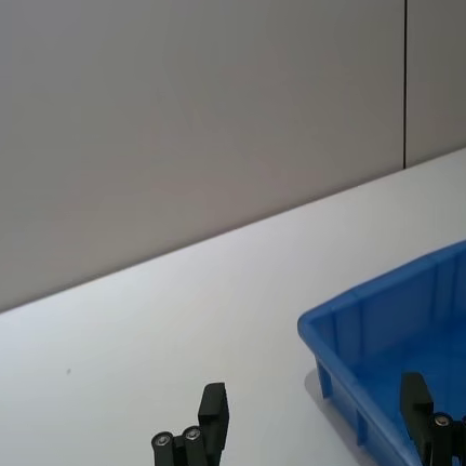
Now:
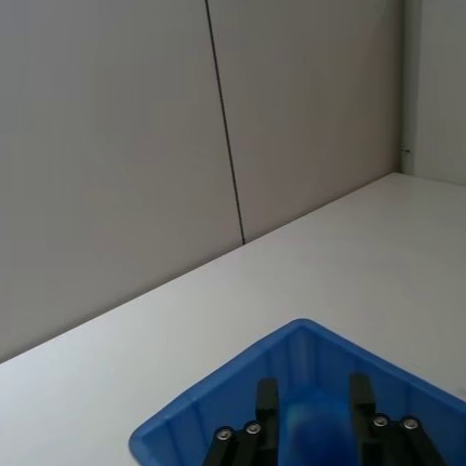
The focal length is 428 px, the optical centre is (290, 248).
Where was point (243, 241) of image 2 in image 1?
[405, 165]
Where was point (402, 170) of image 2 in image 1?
out of view
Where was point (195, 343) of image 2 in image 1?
[351, 255]
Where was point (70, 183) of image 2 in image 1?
[251, 86]
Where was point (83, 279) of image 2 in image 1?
[253, 183]
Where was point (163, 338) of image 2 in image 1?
[321, 247]
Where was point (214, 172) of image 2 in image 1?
[386, 86]
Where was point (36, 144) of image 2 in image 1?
[225, 45]
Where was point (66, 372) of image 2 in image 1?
[234, 263]
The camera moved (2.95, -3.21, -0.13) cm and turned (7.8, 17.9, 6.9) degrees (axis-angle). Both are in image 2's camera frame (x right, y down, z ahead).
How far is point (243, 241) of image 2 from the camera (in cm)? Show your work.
Same point in image 1: (405, 165)
Lens distortion: small
Corrected for the turn = (405, 165) rotated by (-7.8, -17.9, -6.9) degrees = (261, 221)
Disparity in y = 221 - 241 = -20 px
Pixels from centre = 221 - 248 = -27 px
Depth = (focal length * move down - pixels from centre * move ahead) / disparity = (428 * (-3.21) - (-27) * (-0.13)) / (-20) = (-1373.88 - 3.51) / (-20) = -1377.39 / (-20) = 68.9 cm
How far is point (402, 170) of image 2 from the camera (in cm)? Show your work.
Same point in image 1: out of view, so can't triangulate
Estimated depth: about 90.8 cm
